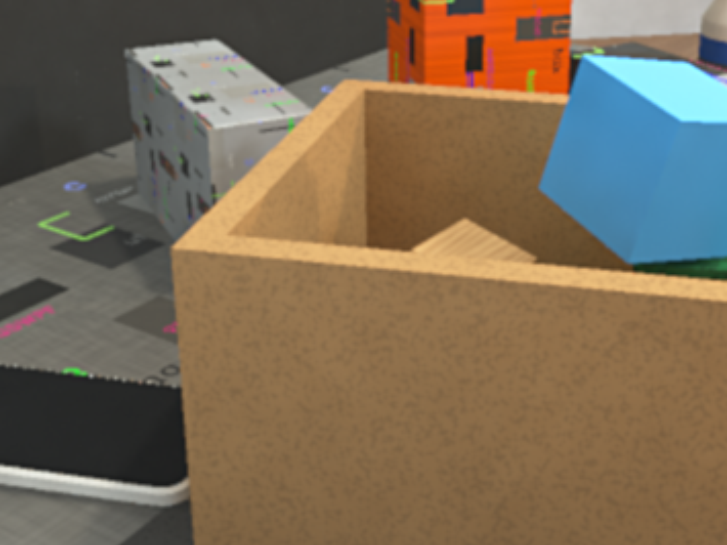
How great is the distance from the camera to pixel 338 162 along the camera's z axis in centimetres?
51.6

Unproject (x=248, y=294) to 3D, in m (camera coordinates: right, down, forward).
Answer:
(-0.037, 0.007, 0.386)

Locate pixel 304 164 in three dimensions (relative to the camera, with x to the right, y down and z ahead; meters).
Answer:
(-0.024, -0.043, 0.468)

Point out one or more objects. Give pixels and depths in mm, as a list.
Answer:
- phone [31, 431]: 497 mm
- block [660, 158]: 412 mm

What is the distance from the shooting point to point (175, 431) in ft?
1.619

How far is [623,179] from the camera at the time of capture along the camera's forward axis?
42.9 cm

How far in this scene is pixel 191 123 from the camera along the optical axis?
60.7cm

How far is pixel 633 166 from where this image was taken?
42.4cm

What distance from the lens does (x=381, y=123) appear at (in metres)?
0.549

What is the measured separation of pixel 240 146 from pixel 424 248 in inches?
6.66

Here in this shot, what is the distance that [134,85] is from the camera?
713 mm

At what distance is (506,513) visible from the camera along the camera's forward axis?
39.6 centimetres
